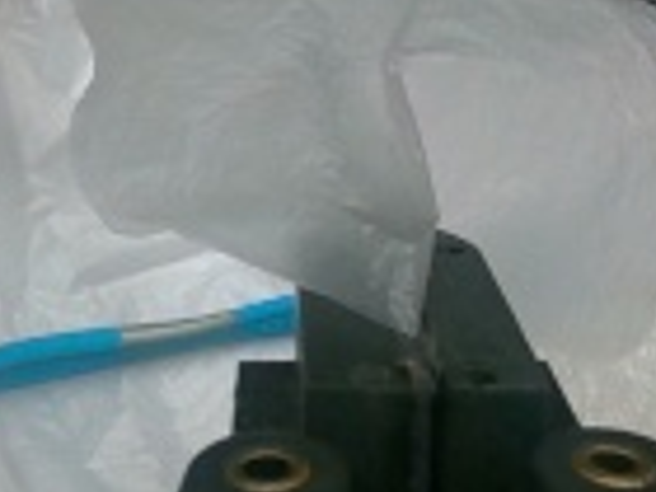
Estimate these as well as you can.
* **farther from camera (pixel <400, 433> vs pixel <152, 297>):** pixel <152, 297>
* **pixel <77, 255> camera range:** 28.2 cm
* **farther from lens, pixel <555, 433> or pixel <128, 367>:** pixel <128, 367>
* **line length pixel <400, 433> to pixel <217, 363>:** 19.2 cm
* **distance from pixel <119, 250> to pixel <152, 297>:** 1.7 cm
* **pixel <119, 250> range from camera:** 28.4 cm
